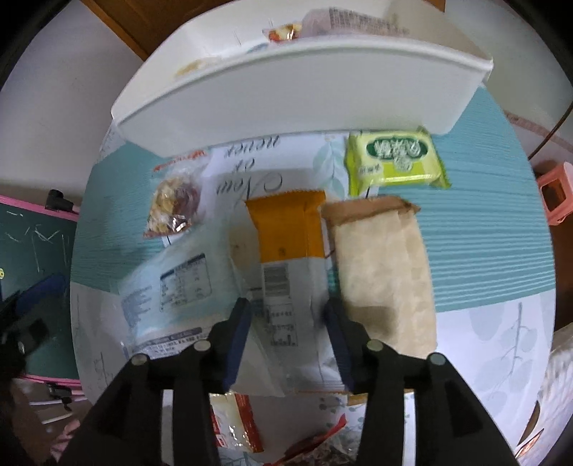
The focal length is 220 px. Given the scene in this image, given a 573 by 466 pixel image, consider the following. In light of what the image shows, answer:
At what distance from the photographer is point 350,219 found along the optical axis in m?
0.13

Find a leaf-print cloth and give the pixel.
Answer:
[501,344]

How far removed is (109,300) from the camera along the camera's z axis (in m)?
0.20

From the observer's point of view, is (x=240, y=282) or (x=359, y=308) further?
(x=240, y=282)

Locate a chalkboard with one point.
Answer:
[32,251]

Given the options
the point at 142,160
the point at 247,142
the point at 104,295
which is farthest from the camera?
the point at 142,160

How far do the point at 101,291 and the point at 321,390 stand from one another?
27.9 cm

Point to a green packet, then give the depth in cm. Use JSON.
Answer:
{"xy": [394, 161], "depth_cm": 12.3}

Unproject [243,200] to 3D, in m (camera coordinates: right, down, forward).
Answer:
(-0.034, -0.036, 0.166)

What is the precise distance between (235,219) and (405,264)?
123 millimetres

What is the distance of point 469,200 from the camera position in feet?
0.39

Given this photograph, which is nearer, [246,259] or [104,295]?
[246,259]

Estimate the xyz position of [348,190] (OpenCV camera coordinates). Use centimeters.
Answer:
(4.3, -3.9, 14.5)

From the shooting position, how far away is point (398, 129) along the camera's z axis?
13.4cm

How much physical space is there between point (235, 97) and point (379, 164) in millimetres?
106

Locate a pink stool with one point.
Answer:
[555, 194]

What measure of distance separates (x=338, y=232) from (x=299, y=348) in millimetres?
74

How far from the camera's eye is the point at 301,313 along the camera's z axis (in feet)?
0.40

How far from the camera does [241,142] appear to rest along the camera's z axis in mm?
180

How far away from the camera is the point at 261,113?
13.8cm

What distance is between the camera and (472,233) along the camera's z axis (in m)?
0.12

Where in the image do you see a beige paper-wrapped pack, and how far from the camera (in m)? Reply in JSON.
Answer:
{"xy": [387, 265], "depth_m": 0.115}
